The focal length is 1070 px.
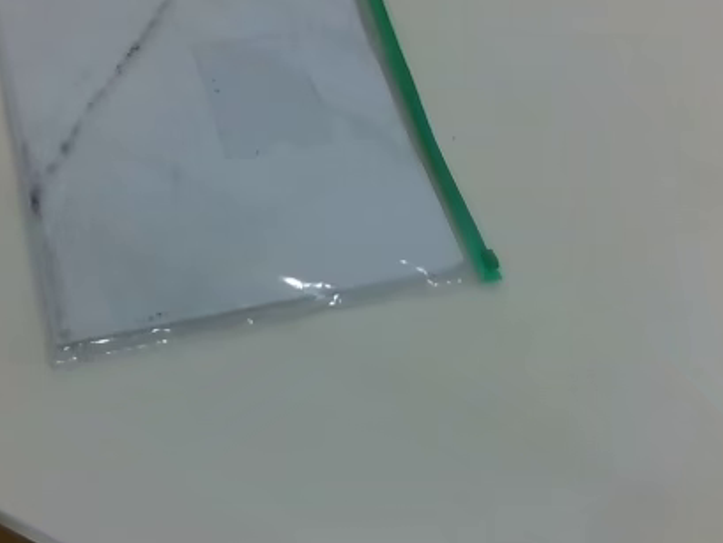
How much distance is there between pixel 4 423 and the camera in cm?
50.2

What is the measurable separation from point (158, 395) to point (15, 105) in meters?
0.209

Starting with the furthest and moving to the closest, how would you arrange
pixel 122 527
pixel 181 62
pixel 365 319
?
pixel 181 62 → pixel 365 319 → pixel 122 527

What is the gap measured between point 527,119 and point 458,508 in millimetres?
255

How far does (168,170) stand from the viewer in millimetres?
599

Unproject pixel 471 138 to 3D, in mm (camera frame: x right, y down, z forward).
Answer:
(63, -77, 635)

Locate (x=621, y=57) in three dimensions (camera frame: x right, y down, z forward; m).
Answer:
(0.160, -0.131, 0.685)

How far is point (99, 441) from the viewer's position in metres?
0.501

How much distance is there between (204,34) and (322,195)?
0.141 metres

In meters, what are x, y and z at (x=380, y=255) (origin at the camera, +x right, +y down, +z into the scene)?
(0.010, -0.009, 0.579)

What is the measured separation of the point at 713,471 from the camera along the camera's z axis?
52.1 cm

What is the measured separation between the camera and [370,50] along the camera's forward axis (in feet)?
2.191

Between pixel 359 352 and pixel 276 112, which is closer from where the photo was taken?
pixel 359 352

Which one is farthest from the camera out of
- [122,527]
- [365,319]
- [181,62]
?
[181,62]

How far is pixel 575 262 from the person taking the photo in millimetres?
589

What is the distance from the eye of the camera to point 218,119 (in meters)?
0.624

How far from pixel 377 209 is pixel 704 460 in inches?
8.39

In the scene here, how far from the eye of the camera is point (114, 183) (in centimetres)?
59.0

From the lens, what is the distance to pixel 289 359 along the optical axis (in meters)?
0.536

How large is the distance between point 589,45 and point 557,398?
0.843 ft

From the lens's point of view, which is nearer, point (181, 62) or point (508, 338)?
point (508, 338)

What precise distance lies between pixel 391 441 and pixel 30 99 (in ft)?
0.957

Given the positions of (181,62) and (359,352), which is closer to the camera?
(359,352)
